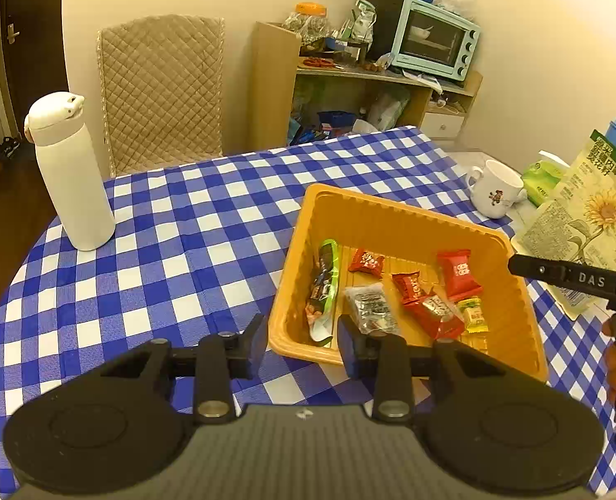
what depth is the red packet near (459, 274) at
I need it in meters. 0.348 m
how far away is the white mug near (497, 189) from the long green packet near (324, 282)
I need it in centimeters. 36.9 cm
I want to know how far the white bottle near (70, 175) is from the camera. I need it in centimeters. 24.3 cm
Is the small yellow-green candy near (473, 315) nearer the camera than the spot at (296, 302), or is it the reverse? the spot at (296, 302)
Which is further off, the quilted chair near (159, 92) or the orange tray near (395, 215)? the quilted chair
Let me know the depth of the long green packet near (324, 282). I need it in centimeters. 30.2 cm
